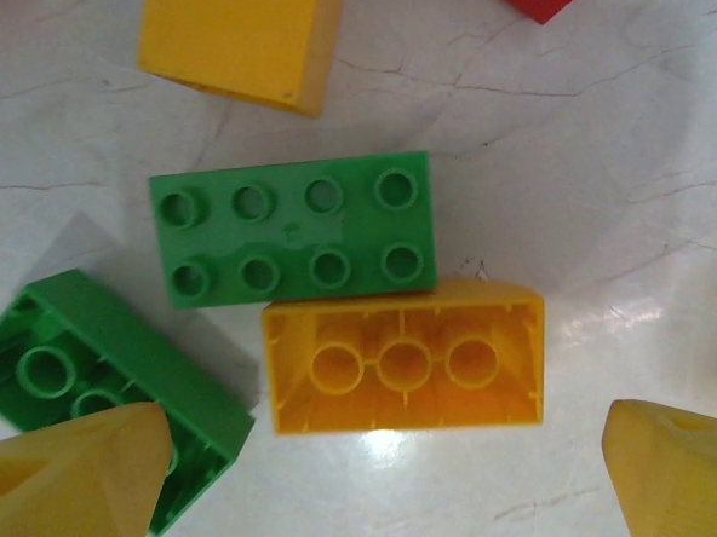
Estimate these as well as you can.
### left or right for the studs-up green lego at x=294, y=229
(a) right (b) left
b

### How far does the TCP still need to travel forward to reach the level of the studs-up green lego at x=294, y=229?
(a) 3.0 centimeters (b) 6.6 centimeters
a

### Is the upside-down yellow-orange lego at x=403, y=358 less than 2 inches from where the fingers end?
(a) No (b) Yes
b

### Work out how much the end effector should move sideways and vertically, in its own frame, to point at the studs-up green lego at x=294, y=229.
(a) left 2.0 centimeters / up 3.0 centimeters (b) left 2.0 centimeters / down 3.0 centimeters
a

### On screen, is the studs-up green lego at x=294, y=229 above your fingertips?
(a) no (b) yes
b

